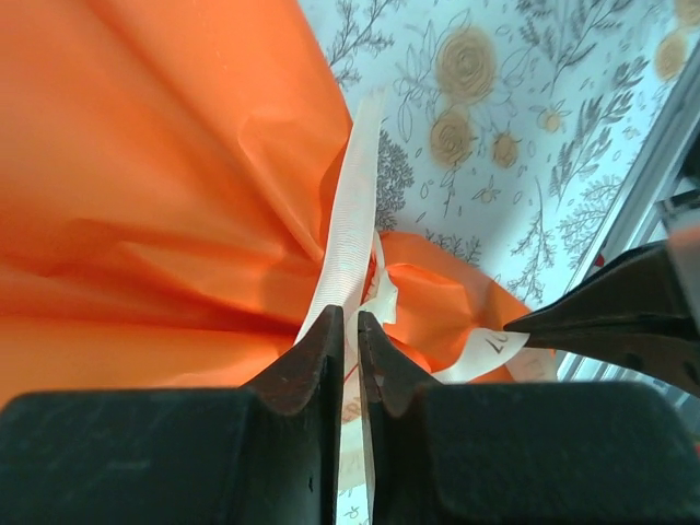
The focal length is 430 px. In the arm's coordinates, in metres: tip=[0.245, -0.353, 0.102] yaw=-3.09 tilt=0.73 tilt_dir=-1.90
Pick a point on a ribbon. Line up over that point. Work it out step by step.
Ribbon: pixel (352, 219)
Going straight down, the gripper lands at: (335, 303)
Error right in the image ≈ 0.009 m
Error up in the image ≈ 0.032 m
Image right, in the arm's axes = (cos(yaw), sin(yaw)) = (cos(-3.09), sin(-3.09)) = (-0.999, -0.052)
Image up, in the arm's axes = (-sin(yaw), cos(yaw)) = (0.052, -0.999)
Move = error right × image right + error up × image up = 0.009 × (-0.999, -0.052) + 0.032 × (0.052, -0.999) = (-0.007, -0.032) m
Target = tip + move = (0.245, -0.353) + (-0.007, -0.032) = (0.238, -0.385) m
Length of the move = √((-0.007)² + (-0.032)²) = 0.033 m
Lined up to begin with (within 0.02 m)? 0.033 ≥ 0.02, so no
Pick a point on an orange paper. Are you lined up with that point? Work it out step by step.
Orange paper: pixel (164, 164)
Going straight down, the gripper lands at: (335, 303)
Error right in the image ≈ -0.059 m
Error up in the image ≈ 0.053 m
Image right, in the arm's axes = (cos(yaw), sin(yaw)) = (cos(-3.09), sin(-3.09)) = (-0.999, -0.052)
Image up, in the arm's axes = (-sin(yaw), cos(yaw)) = (0.052, -0.999)
Move = error right × image right + error up × image up = -0.059 × (-0.999, -0.052) + 0.053 × (0.052, -0.999) = (0.062, -0.050) m
Target = tip + move = (0.245, -0.353) + (0.062, -0.050) = (0.307, -0.403) m
Length of the move = √(0.062² + (-0.050)²) = 0.080 m
Lined up (within 0.02 m)? 0.080 ≥ 0.02, so no
